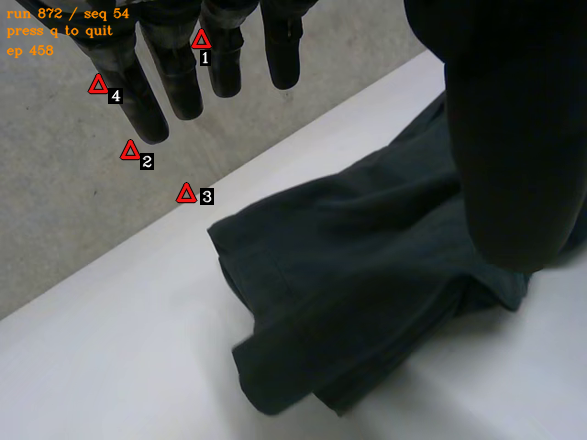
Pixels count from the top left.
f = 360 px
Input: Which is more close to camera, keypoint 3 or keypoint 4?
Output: keypoint 4
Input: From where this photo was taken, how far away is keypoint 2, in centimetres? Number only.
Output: 64.1
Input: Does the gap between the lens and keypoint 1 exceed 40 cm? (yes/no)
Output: Yes
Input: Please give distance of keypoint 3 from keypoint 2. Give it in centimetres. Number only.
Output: 12.6
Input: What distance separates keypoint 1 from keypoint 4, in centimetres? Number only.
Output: 19.7
